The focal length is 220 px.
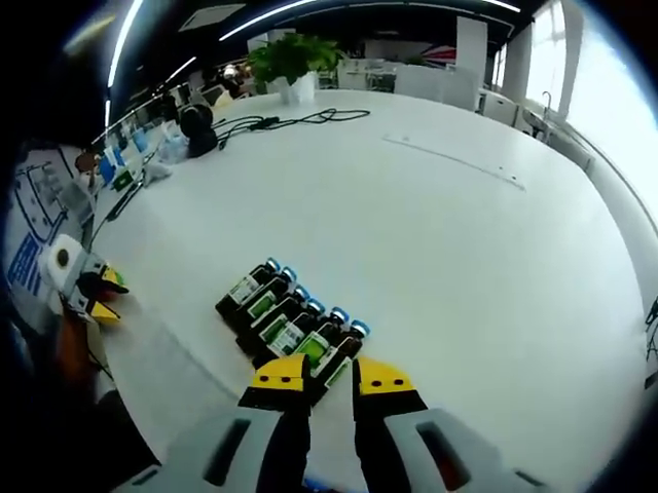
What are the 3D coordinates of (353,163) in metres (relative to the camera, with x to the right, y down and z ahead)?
(0.022, -0.138, 0.318)

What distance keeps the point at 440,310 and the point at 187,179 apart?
1.630 feet

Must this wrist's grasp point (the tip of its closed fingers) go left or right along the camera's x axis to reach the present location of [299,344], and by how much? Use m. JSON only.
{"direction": "left", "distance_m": 0.038}

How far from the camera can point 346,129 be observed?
1.391 feet

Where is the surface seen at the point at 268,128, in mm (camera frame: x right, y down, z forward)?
(-185, -326, 484)

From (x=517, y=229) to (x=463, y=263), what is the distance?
12.1cm

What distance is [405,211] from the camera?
239 millimetres

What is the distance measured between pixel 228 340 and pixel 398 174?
0.962 ft

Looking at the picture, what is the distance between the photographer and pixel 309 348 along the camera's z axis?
0.441 ft

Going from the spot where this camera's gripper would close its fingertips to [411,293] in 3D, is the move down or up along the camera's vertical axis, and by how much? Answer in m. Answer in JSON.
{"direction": "up", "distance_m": 0.021}

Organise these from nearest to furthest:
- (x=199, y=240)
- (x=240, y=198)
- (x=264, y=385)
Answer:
1. (x=264, y=385)
2. (x=199, y=240)
3. (x=240, y=198)

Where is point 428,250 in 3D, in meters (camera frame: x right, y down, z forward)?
(0.088, -0.002, 0.201)

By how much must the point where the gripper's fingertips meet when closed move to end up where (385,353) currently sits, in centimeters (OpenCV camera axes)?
(2.2, 1.9, 1.6)

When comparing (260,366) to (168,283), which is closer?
(260,366)

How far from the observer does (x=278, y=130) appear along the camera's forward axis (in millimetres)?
466

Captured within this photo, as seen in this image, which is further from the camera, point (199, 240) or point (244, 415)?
point (199, 240)

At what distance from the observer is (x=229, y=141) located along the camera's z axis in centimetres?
47.3

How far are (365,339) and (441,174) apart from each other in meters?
0.270

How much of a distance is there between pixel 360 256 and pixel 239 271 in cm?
12.1

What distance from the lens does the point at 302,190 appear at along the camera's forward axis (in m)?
0.278

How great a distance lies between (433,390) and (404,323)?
0.059 meters

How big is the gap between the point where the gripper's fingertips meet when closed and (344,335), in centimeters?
1.6

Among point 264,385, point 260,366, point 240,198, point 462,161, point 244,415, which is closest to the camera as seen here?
point 244,415

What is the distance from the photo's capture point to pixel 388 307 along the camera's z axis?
167 millimetres

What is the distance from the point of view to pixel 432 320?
156 mm

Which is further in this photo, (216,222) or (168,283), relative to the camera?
(216,222)

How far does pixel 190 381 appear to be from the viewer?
0.128 m
